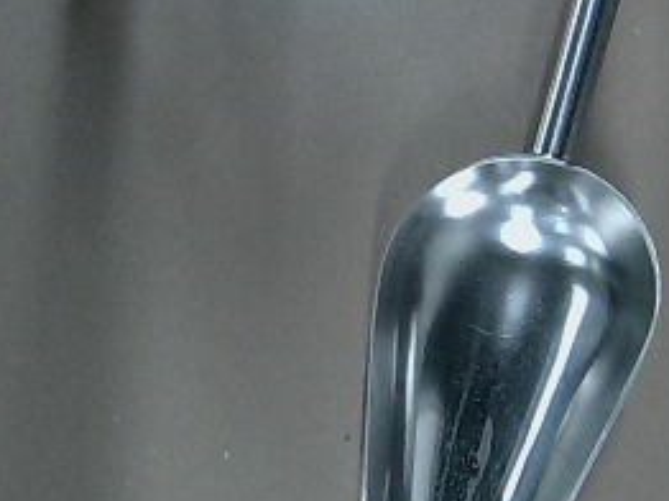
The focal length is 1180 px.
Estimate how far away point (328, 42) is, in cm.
45.3
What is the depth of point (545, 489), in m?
0.432
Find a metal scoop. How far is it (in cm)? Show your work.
Pixel: (519, 272)
Edges: (441, 183), (656, 276)
Span in the image = sqrt((656 - 441)**2 + (276 - 183)**2) = 234 px
Physical span ~ 8.2 cm
Distance from the camera = focal length * physical span / span in the image = 1180 * 8.2 / 234 = 41.4 cm
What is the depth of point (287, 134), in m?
0.451
